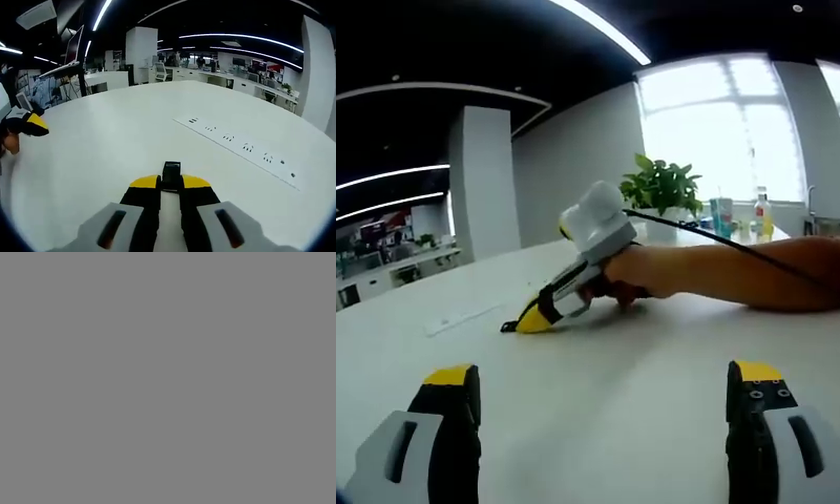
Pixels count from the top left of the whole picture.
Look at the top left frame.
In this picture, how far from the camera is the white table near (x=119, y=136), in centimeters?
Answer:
The white table near (x=119, y=136) sits about 21.0 centimeters away.
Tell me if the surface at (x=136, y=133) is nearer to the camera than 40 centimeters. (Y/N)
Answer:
Y
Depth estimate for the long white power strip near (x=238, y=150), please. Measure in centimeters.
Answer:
Roughly 17.5 centimeters from the viewpoint.
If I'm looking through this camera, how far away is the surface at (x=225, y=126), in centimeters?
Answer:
It's about 24.9 centimeters away.
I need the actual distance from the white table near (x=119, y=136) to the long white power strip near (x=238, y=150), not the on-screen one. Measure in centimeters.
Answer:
Around 21.4 centimeters, point to point.
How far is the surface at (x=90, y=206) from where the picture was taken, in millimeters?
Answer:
89 millimeters from the camera.
